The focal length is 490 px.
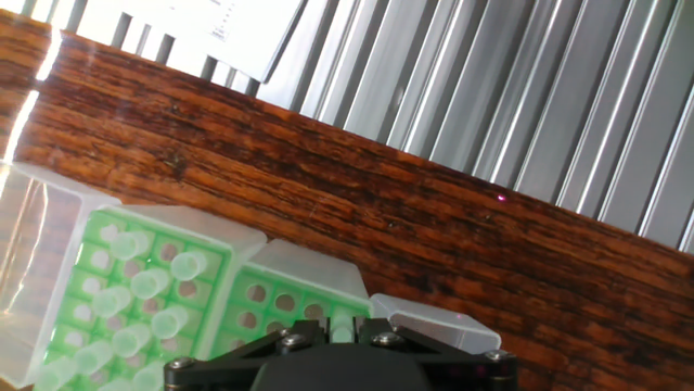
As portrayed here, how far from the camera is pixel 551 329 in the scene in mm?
423

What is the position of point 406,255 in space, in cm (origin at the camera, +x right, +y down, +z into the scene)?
(4.8, 5.5, 42.0)

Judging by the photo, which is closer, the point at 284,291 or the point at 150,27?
the point at 284,291

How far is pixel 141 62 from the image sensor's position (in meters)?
0.412

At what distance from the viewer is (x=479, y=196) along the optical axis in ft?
1.375

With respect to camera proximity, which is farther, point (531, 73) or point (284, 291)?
point (531, 73)

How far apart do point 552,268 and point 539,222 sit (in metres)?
0.042

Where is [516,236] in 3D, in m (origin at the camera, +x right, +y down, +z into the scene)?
(0.143, 0.038, 0.421)

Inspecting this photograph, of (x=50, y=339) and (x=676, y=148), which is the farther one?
(x=676, y=148)

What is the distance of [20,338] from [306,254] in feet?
0.689

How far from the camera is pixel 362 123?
1.373 ft

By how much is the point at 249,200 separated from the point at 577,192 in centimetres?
28.1

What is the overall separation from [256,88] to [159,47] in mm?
87

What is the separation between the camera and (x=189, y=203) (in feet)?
1.365

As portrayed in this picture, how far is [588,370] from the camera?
0.425m

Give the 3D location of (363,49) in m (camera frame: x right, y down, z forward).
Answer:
(0.012, -0.121, 0.417)

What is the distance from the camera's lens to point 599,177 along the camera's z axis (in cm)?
42.4

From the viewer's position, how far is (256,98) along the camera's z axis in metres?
0.415

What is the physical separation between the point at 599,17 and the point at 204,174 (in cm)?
36.2

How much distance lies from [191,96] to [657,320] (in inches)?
17.43

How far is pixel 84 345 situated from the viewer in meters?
0.284
